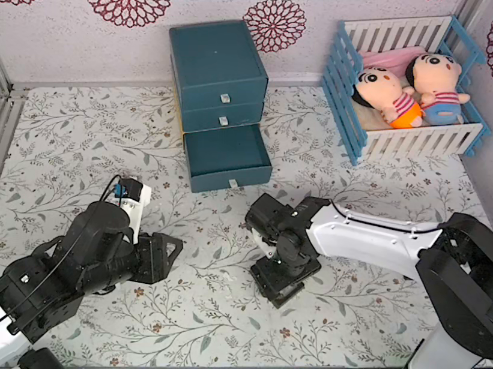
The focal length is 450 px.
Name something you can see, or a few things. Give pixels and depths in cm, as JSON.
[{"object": "blue white toy crib", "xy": [398, 86], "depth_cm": 104.9}, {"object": "pink crib blanket", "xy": [398, 59], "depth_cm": 114.8}, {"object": "plush doll orange shorts", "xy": [399, 105], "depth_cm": 104.2}, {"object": "plush doll blue shorts", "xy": [433, 77], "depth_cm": 104.2}]
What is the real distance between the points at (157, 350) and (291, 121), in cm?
63.3
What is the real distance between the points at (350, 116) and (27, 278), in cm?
82.3
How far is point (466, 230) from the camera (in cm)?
48.9
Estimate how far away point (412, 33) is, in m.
1.129
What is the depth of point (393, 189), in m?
1.033
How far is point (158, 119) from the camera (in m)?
1.168
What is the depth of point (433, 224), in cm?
51.5
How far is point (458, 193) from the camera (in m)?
1.024
